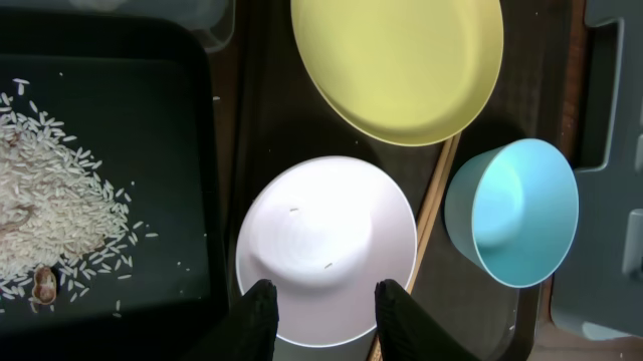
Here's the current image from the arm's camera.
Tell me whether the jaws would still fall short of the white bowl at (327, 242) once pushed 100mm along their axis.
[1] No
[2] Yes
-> [2] Yes
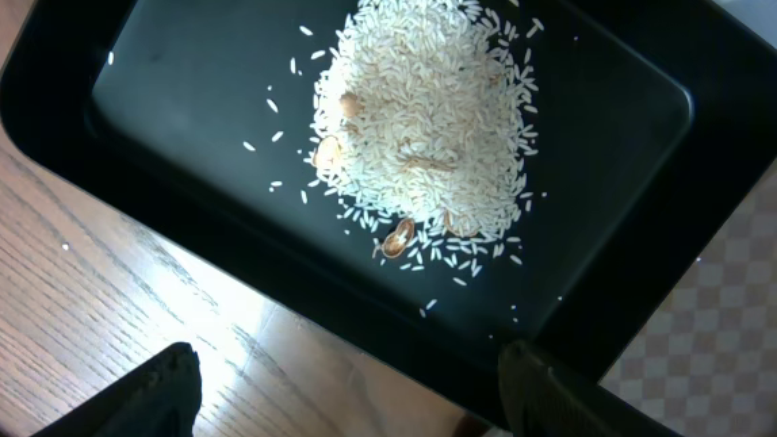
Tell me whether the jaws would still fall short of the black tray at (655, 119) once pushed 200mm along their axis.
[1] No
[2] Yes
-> [1] No
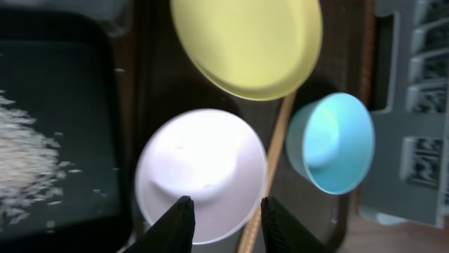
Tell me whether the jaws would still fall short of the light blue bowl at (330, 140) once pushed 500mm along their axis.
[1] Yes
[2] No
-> [2] No
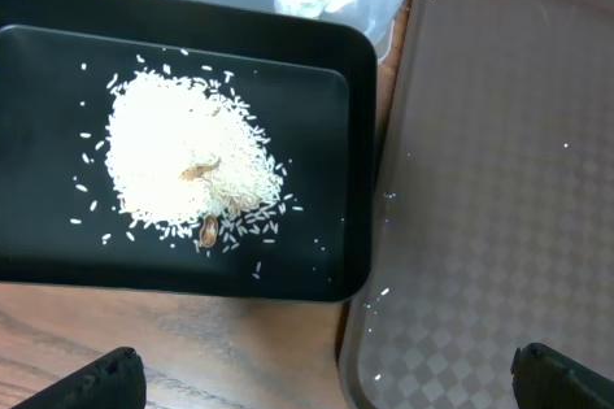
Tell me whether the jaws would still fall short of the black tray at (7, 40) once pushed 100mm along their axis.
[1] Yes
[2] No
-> [1] Yes
